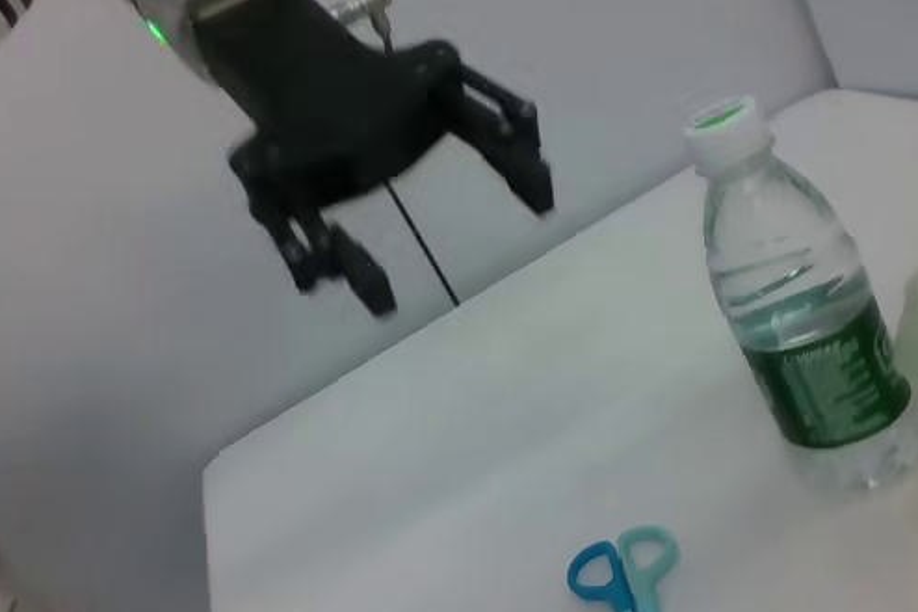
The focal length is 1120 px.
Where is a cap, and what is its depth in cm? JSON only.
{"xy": [729, 131], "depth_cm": 43.1}
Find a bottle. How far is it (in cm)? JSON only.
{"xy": [790, 283], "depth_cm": 45.0}
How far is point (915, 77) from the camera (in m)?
0.813
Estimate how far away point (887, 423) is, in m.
0.473
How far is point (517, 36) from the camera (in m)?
0.849
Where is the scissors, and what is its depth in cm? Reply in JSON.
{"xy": [629, 594], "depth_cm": 49.6}
